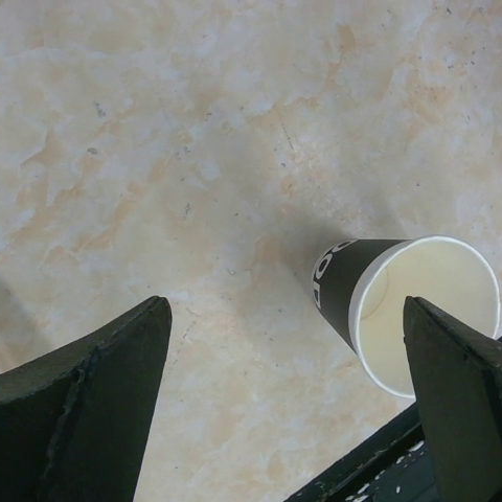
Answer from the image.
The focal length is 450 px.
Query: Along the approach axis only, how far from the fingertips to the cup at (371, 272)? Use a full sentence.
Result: In the pointing direction, the distance still to close between the jaws and the cup at (371, 272) is 2.3 inches.
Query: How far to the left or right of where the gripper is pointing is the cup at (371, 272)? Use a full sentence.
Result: The lateral move that lines the hand up with the cup at (371, 272) is 1.7 inches right.
